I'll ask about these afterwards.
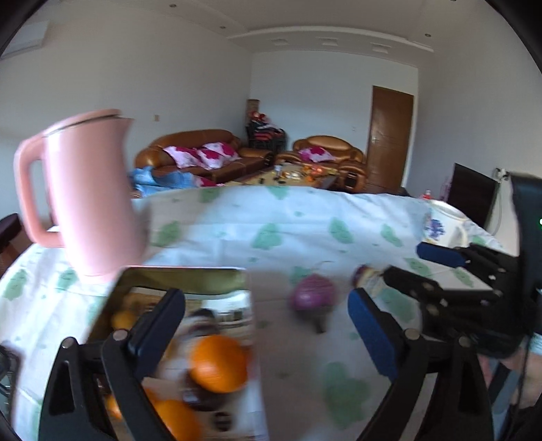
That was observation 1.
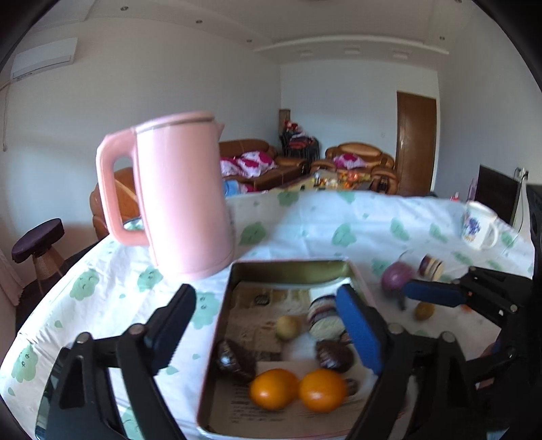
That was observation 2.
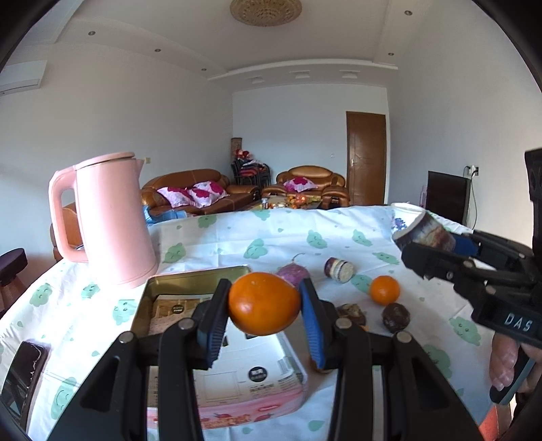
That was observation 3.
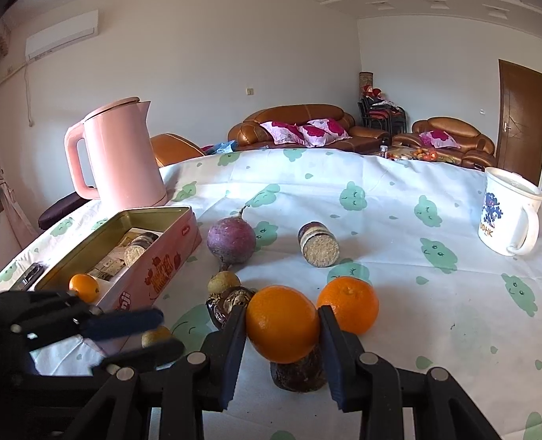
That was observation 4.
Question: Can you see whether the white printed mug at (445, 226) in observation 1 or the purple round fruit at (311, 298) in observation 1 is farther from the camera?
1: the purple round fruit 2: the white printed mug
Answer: 2

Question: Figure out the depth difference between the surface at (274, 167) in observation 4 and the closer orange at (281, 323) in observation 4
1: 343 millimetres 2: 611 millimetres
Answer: 1

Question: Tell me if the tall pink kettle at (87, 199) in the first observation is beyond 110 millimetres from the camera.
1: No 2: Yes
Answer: 2

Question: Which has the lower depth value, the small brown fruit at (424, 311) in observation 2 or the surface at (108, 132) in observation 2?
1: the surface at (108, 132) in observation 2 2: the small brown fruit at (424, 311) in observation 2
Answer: 2

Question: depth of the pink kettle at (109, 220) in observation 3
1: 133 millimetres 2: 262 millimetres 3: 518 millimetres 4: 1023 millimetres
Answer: 2

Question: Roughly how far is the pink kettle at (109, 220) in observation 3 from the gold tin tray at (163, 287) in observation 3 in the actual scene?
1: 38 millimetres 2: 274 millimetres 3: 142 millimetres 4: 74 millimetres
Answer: 3

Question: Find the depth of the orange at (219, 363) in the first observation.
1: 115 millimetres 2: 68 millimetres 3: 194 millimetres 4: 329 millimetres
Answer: 1

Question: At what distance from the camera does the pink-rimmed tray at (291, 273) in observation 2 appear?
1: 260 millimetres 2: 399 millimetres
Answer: 1

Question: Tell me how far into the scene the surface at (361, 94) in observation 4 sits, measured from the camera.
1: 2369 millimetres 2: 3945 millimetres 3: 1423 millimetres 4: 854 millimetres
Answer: 2

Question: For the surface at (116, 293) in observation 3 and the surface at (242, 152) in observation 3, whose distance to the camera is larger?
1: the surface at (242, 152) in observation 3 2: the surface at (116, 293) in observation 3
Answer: 1

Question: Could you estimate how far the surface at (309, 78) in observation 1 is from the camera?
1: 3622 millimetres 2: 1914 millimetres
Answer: 1

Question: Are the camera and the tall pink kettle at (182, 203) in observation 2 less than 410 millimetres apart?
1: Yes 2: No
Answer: 1

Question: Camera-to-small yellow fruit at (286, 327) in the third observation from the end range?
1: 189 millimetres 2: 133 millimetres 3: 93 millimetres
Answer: 1

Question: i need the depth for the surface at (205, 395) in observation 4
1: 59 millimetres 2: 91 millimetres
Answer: 1

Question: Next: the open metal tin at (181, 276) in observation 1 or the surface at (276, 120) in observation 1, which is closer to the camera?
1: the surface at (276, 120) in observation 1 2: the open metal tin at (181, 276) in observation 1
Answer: 2

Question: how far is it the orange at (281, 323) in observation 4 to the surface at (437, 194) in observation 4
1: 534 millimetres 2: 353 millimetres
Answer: 2

